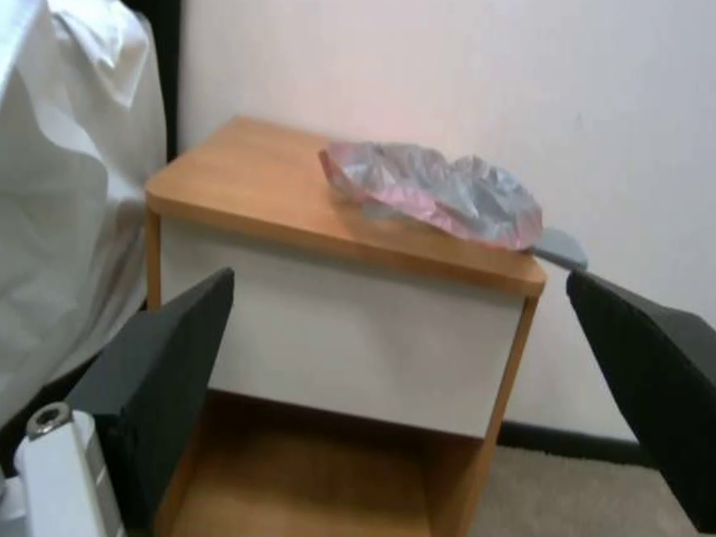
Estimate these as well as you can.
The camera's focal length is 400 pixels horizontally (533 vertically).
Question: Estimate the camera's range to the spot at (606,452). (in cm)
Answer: Its depth is about 89.8 cm.

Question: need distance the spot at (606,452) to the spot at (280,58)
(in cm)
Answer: Just about 93.0 cm.

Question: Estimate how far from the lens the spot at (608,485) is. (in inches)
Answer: About 34.2 in.

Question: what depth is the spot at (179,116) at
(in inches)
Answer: Somewhere near 26.1 in.

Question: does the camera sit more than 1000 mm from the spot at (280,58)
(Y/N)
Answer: N.

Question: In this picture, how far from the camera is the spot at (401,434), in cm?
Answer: Around 74.9 cm.

